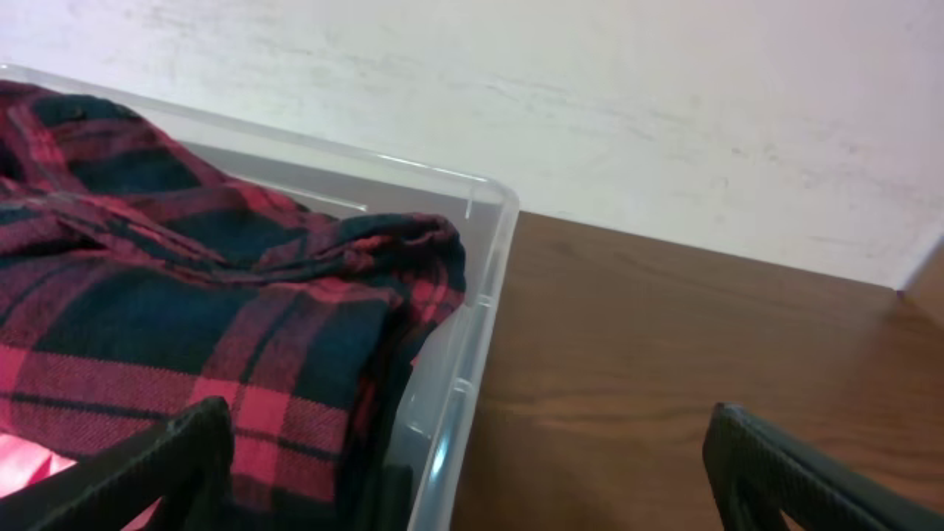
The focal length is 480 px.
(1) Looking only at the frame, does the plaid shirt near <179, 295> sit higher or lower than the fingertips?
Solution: The plaid shirt near <179, 295> is higher in the frame.
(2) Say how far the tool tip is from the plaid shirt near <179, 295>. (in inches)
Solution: 4.9 inches away.
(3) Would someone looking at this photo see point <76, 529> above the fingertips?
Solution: No.
